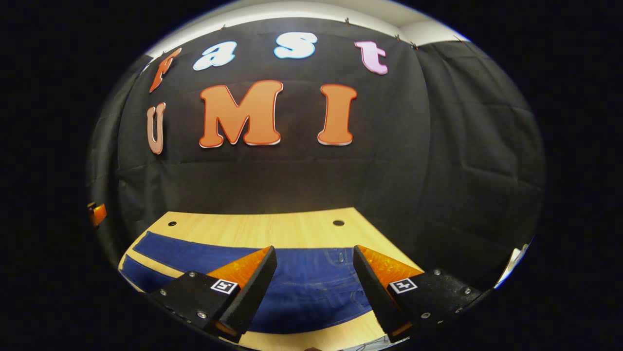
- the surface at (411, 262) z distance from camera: 367 millimetres.
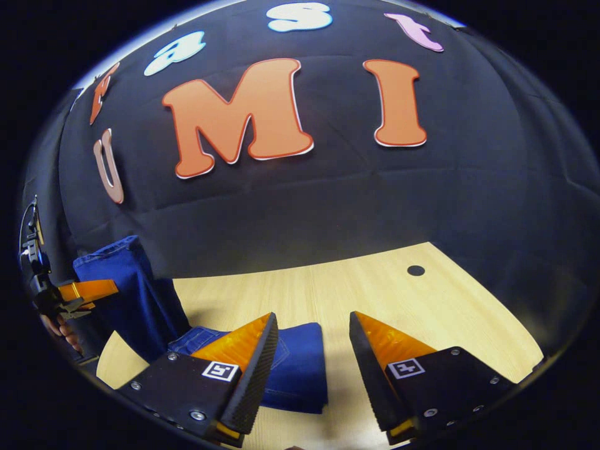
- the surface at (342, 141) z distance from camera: 415 millimetres.
